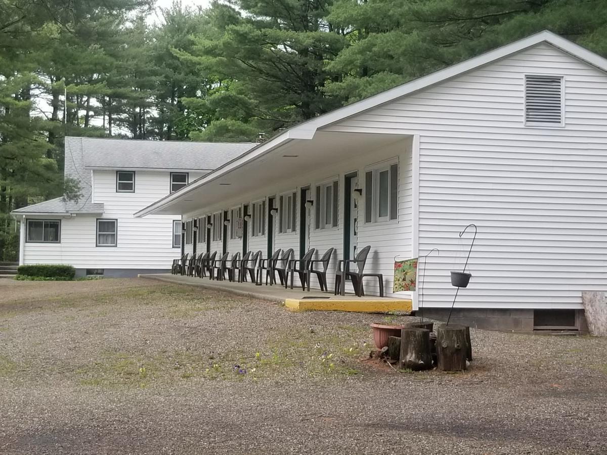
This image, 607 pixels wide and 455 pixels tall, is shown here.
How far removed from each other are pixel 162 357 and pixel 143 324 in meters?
2.51

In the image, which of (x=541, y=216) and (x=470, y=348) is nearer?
(x=470, y=348)

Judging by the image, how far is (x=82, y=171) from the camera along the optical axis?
3681 centimetres

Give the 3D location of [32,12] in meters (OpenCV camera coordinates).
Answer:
(-5.62, -4.45, 16.84)

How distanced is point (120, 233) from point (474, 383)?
92.4ft

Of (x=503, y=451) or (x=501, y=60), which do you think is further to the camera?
(x=501, y=60)

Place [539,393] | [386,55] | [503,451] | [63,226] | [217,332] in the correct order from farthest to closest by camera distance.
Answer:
[63,226] > [386,55] > [217,332] > [539,393] > [503,451]

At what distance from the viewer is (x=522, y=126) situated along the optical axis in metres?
13.2

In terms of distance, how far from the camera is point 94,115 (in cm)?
5078

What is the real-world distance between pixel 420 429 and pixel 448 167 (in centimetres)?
770

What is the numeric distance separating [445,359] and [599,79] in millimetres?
7135

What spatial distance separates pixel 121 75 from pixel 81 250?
17.5 m

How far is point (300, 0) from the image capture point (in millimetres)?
32531

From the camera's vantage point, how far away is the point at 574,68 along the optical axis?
13320mm

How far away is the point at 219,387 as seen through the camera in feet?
25.3

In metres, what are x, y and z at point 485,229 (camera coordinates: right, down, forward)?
(2.90, 0.03, 12.95)

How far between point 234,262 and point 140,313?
8905 millimetres

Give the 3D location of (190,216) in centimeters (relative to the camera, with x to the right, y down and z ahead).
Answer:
(-461, -47, 3328)

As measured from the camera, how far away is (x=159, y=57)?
171 feet

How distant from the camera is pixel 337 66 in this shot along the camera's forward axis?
26.5 m

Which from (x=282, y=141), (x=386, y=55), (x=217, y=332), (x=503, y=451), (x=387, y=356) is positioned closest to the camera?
(x=503, y=451)

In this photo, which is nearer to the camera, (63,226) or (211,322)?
(211,322)

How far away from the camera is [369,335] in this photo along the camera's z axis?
1030 cm
